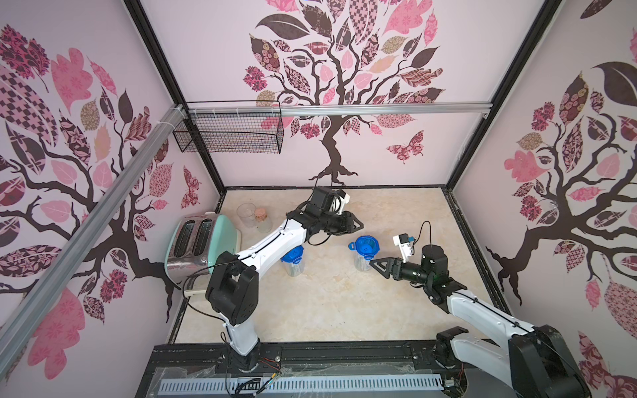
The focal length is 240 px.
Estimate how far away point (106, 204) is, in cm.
59.2
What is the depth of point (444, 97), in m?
0.94
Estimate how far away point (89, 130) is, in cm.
57.5
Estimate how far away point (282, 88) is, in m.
0.90
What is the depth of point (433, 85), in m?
0.90
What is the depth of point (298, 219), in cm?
62.1
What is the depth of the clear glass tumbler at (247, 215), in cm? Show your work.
True size: about 11.7 cm
Edges: (247, 202), (247, 228)
Size in pixels = 228 - 202 = 26 px
Distance = focal length * true size / size in pixels = 240 * 11.7 / 26 = 108.0 cm
